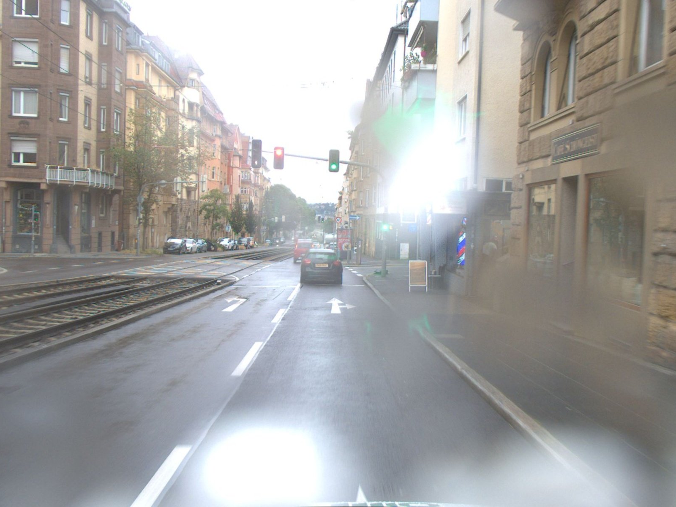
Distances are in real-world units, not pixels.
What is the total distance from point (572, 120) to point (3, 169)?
44138 millimetres

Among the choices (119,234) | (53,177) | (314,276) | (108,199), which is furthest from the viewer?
(119,234)

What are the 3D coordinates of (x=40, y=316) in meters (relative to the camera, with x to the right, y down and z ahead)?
(-6.39, 1.29, 14.78)

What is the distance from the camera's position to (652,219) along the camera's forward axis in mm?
9299

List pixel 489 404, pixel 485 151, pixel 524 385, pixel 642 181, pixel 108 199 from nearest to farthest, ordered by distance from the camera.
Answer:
pixel 489 404, pixel 524 385, pixel 642 181, pixel 485 151, pixel 108 199

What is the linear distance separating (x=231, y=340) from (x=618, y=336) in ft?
20.5

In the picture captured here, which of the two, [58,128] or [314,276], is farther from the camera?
[58,128]

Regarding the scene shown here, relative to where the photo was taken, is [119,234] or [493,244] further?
[119,234]

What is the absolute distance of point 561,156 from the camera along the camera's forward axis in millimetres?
13052

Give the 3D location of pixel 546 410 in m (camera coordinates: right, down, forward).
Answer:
(1.92, 1.38, 6.27)

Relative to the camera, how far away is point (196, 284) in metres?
29.0

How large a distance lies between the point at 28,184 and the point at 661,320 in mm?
46772

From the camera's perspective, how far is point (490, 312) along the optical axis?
54.5 feet

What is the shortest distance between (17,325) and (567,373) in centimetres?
1073

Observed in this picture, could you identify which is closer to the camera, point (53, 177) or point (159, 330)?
point (159, 330)

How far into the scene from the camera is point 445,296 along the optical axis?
2166 cm

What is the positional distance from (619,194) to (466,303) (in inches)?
324

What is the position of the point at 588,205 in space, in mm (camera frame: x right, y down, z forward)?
(4333, -791, 11701)

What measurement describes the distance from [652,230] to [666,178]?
736mm

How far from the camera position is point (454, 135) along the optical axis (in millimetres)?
24966

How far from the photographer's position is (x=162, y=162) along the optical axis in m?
55.5

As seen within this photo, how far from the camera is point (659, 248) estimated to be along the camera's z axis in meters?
9.01

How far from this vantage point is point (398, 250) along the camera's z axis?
4915 centimetres
